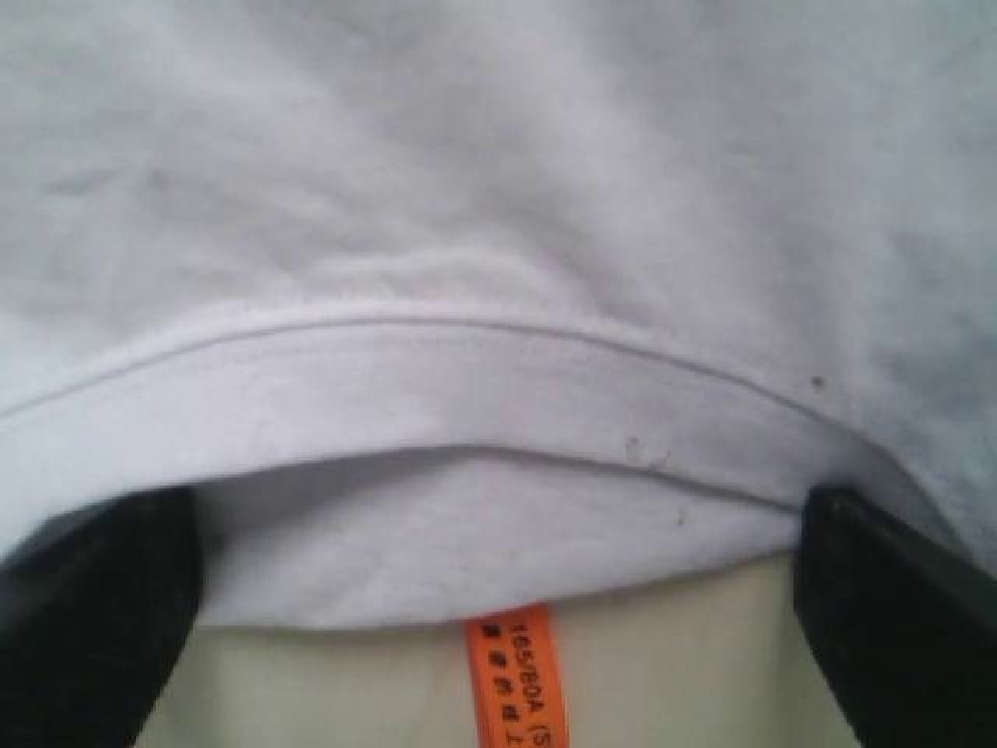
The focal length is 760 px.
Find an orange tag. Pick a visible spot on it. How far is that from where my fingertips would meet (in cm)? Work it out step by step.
Where the fingertips would meet: pixel (506, 544), depth ≈ 12.0 cm
Orange tag: pixel (517, 686), depth ≈ 11.9 cm
Ahead = object depth - fingertip depth = 11.9 - 12.0 = -0.1 cm
Right of the fingertips ≈ 0.2 cm
Down from the fingertips ≈ 2.2 cm
Distance = sqrt(ahead^2 + right^2 + down^2) = sqrt((-0.1)^2 + 0.2^2 + 2.2^2) = 2.2 cm
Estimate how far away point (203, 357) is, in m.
0.097
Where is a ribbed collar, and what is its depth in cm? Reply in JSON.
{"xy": [469, 391], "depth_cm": 9.9}
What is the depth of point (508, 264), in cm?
10.3
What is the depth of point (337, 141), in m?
0.101
